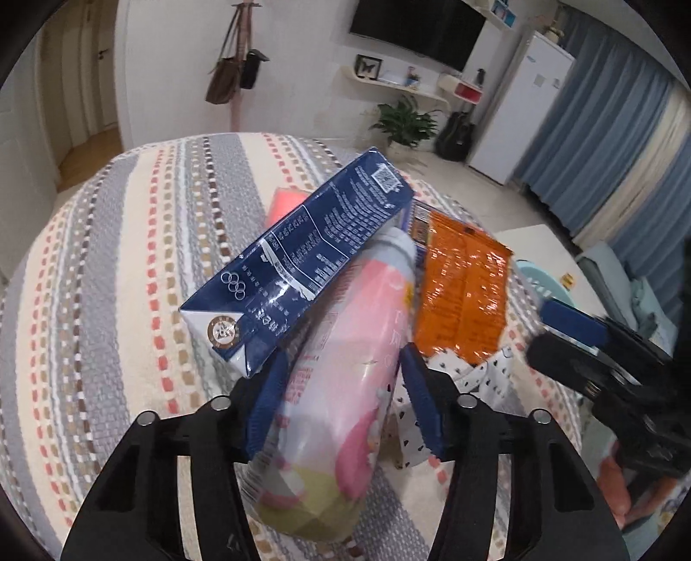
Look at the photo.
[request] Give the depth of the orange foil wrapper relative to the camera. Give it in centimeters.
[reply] Approximately 18 centimetres.
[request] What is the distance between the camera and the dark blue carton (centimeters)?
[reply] Looks like 11 centimetres.
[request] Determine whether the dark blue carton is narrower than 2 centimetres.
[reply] no
